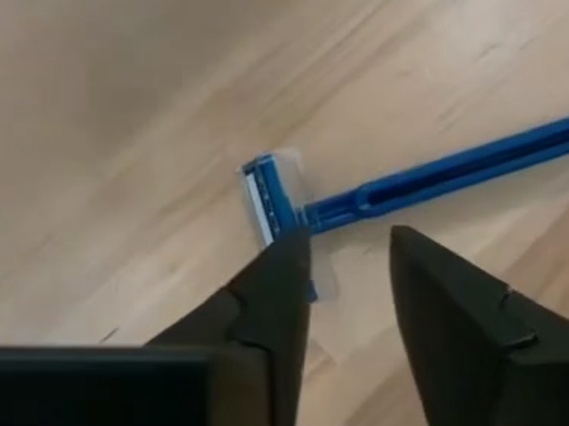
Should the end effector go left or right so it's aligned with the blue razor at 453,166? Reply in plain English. From what I can see, right.
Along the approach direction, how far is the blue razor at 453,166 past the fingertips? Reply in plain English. 1.5 inches from the fingertips.
